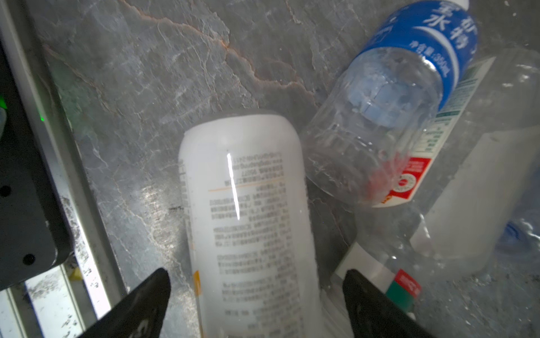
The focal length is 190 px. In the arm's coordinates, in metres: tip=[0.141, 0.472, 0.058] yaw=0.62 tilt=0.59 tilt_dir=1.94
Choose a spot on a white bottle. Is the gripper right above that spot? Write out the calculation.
White bottle: pixel (248, 205)
Spot straight below the gripper: (256, 276)
Offset right in the image ≈ -0.006 m
Offset up in the image ≈ 0.034 m
Image right, in the arm's axes = (cos(yaw), sin(yaw)) = (cos(0.62), sin(0.62)) = (0.814, 0.581)
Image up, in the arm's axes = (-sin(yaw), cos(yaw)) = (-0.581, 0.814)
Move = offset right × image right + offset up × image up = -0.006 × (0.814, 0.581) + 0.034 × (-0.581, 0.814) = (-0.025, 0.024) m
Target = tip + move = (0.141, 0.472) + (-0.025, 0.024) = (0.116, 0.496) m
Distance to move = √((-0.025)² + 0.024²) = 0.035 m
Lined up (within 0.02 m)? 0.035 ≥ 0.02, so no
